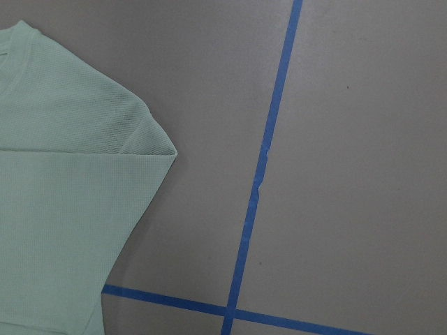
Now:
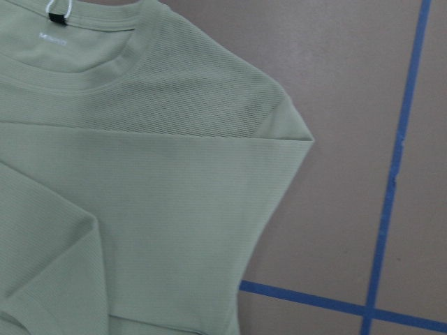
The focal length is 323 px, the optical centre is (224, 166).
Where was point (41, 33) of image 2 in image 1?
out of view
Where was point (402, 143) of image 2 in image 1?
[265, 154]
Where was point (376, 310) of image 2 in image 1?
[237, 311]
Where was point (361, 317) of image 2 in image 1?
[222, 318]
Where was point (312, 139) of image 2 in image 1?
[175, 153]
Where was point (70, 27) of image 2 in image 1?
out of view
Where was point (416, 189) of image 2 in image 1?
[278, 197]
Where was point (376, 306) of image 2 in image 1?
[237, 307]
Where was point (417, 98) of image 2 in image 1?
[281, 110]
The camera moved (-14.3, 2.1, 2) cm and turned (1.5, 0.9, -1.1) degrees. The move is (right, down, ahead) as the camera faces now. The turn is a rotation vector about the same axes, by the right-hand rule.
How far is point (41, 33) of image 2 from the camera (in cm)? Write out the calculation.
Match in image 1: out of view, so can't triangulate
Depth by eye ≈ 31.4 cm
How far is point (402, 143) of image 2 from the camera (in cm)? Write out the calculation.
Match in image 1: (265, 154)
Lens distortion: small
With the camera's turn undone = (265, 154) rotated by (-1.5, -0.9, 1.1) degrees = (260, 163)
Parallax in x = 260 - 402 = -142 px
Pixels from centre = 260 - 224 = 36 px
Depth = (focal length * move right - pixels from centre * move ahead) / parallax = (323 * (-14.3) - 36 * 2) / (-142) = (-4618.9 - 72) / (-142) = -4690.9 / (-142) = 33.0 cm
